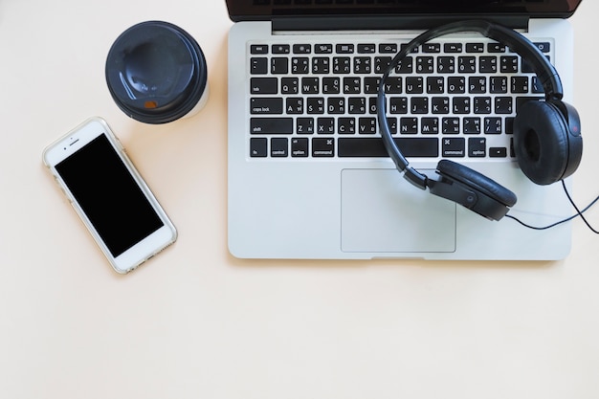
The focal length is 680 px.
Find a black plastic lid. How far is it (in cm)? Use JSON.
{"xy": [156, 72], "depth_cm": 58.1}
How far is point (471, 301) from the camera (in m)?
0.625
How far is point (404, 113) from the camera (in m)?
0.611
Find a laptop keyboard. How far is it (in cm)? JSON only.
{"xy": [417, 99], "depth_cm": 61.0}
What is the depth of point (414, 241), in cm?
61.4
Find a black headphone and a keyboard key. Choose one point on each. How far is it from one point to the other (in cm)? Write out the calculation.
Black headphone: at (531, 131), depth ~ 58.5 cm
Keyboard key: at (381, 151), depth ~ 61.3 cm
Difference in the image plane ~ 12.8 cm
Depth difference = 61.3 - 58.5 = 2.8 cm
Total distance = sqrt(difference in the image plane**2 + depth difference**2) = sqrt(12.8**2 + 2.8**2) = 13.1 cm
